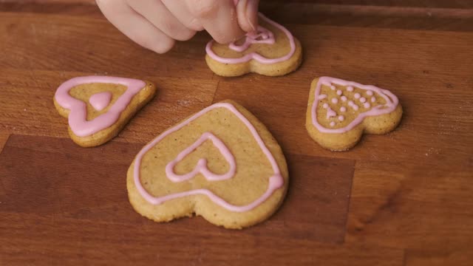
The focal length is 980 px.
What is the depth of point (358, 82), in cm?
51.0
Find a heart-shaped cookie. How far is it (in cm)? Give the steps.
Pixel: (211, 169)
Edge pixels: (126, 182), (284, 160)
Apparent size = sqrt((284 - 126)^2 + (182 - 160)^2) = 160 px
Real size: about 7.7 cm
Distance from the camera = focal length * real size / apparent size = 980 * 7.7 / 160 = 47.2 cm
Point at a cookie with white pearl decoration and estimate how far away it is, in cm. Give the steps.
Pixel: (349, 112)
Edge pixels: (307, 114), (401, 109)
Apparent size = sqrt((401 - 307)^2 + (114 - 109)^2) = 94 px
Real size: about 4.7 cm
Distance from the camera = focal length * real size / apparent size = 980 * 4.7 / 94 = 49.0 cm
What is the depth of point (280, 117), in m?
0.500
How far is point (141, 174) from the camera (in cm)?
47.3
